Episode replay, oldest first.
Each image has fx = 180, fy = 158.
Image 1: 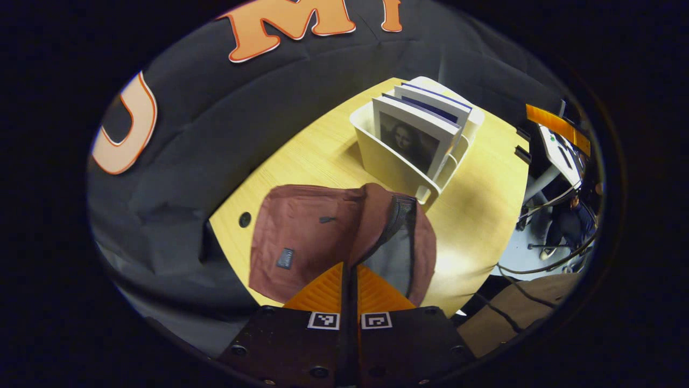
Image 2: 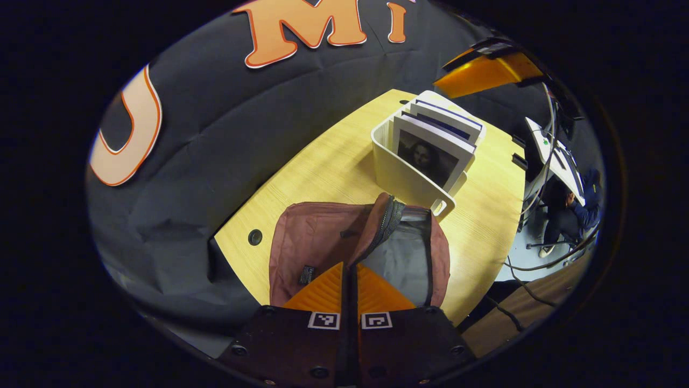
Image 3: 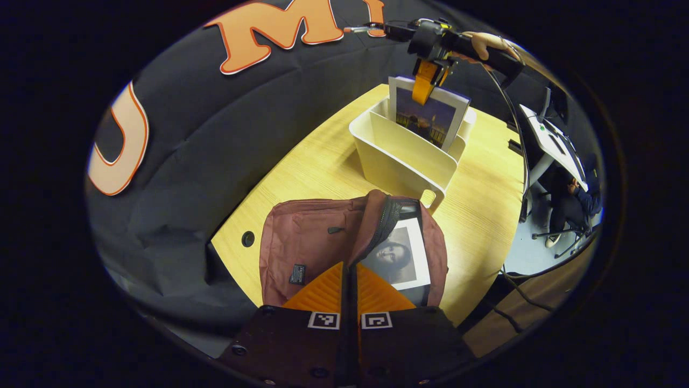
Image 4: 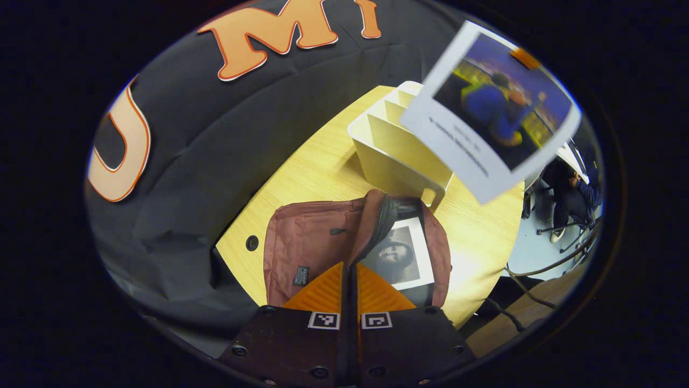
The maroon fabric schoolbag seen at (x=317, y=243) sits 35.1 cm from the camera.
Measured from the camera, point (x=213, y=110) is 23.2 cm away.
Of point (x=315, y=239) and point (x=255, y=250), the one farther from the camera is point (x=255, y=250).
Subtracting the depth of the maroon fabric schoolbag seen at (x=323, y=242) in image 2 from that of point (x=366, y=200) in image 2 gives 9.0 cm.
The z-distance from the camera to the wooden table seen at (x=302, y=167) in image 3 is 50.2 cm.
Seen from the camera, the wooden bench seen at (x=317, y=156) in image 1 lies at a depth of 49.0 cm.
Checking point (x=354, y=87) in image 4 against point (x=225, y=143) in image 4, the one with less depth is point (x=225, y=143) in image 4.
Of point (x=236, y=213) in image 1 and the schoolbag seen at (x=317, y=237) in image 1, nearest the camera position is the schoolbag seen at (x=317, y=237) in image 1.
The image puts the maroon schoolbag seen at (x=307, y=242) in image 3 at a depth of 34.2 cm.
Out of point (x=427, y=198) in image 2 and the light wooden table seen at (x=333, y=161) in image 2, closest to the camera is point (x=427, y=198) in image 2.
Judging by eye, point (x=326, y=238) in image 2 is 35.7 cm from the camera.
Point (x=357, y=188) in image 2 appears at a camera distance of 46.3 cm.
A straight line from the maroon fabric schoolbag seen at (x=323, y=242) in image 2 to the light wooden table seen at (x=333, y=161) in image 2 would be 28.6 cm long.
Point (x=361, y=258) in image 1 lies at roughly 14.6 cm from the camera.
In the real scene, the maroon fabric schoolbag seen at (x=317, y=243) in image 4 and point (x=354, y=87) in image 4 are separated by 67.5 cm, point to point.
